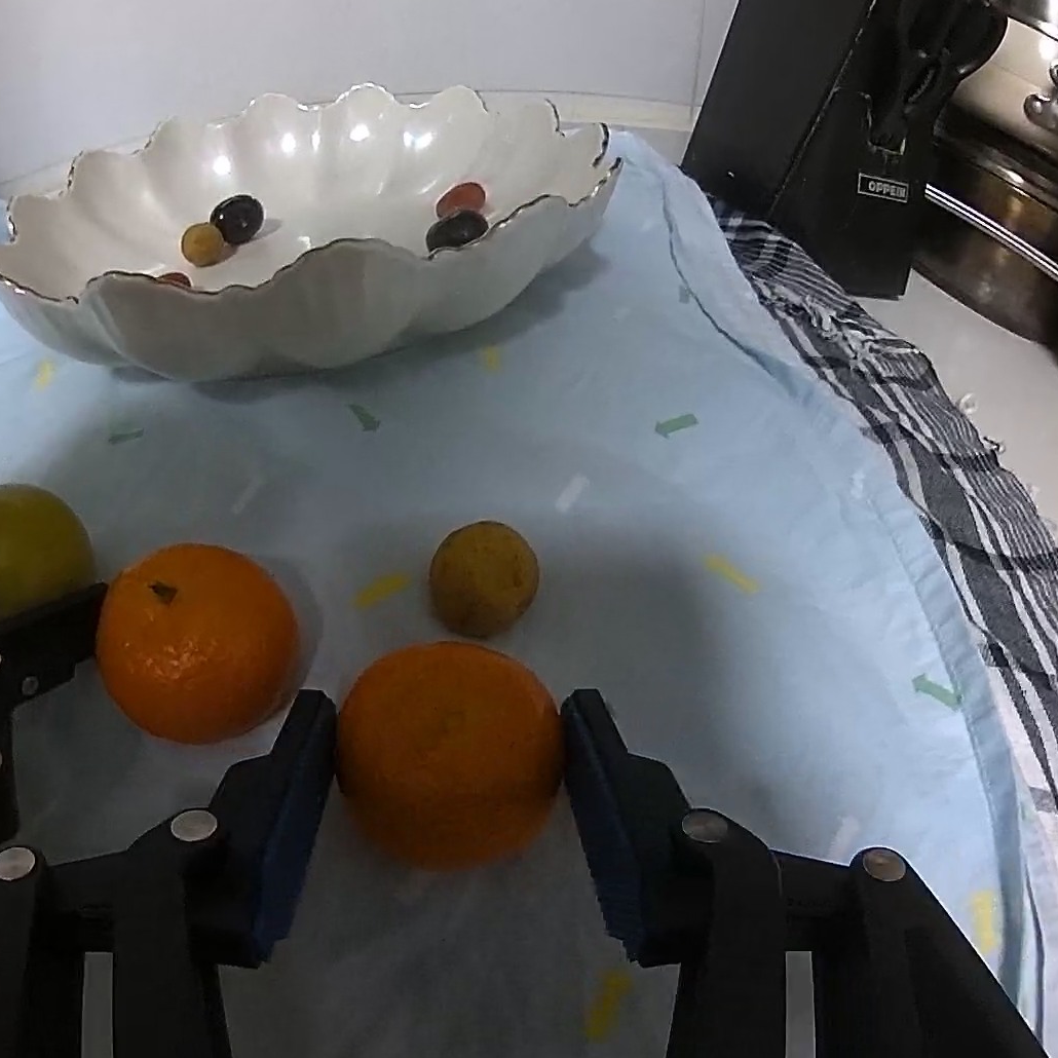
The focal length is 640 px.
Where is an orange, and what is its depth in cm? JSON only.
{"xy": [450, 752], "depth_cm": 10.0}
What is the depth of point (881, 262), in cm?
27.2
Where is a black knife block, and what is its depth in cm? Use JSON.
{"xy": [829, 83], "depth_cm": 20.7}
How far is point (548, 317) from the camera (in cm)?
23.9
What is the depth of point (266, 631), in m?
0.125
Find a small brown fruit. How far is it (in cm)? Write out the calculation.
Position in the image: (484, 576)
Edges: (439, 622), (523, 537)
Span in pixels = √((523 − 439)² + (622 − 537)²) = 120 px
True span ≈ 2.8 cm
Depth = focal length × true span ÷ span in pixels = 640 × 2.8 ÷ 120 = 14.9 cm
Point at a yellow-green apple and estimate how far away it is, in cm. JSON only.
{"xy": [11, 553], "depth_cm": 12.5}
